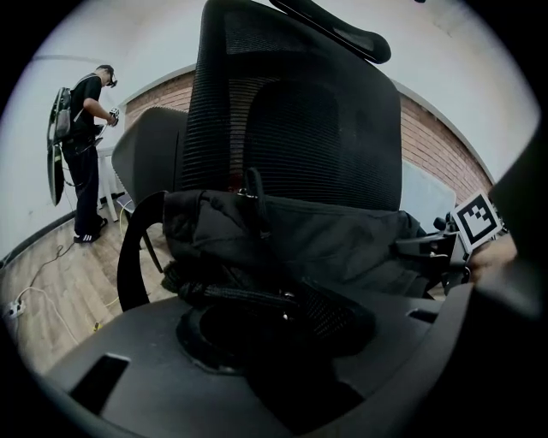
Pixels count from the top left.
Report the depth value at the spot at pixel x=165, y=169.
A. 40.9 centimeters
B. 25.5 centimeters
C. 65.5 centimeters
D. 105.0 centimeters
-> A.
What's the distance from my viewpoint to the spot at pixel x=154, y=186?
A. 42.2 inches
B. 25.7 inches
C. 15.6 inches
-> C.
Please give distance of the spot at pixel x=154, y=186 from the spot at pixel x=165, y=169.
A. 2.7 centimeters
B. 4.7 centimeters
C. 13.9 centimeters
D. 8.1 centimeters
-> D.
